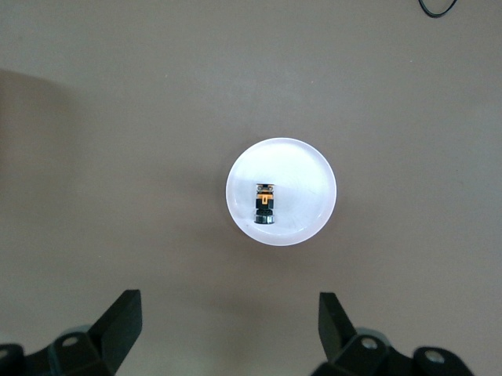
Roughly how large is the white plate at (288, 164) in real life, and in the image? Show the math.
Physical span ≈ 18.6 cm
Edges: (226, 191), (336, 191)
Span in pixels = 336 - 226 = 110 px
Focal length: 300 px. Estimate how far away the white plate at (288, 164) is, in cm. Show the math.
Distance from the camera = focal length · physical span / span in pixels = 300 · 18.6 / 110 = 50.7 cm
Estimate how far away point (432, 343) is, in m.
0.56
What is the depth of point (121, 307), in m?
0.13
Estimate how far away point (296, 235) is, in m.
0.53
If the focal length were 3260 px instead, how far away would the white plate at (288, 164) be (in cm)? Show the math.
Distance from the camera = focal length · physical span / span in pixels = 3260 · 18.6 / 110 = 551.2 cm
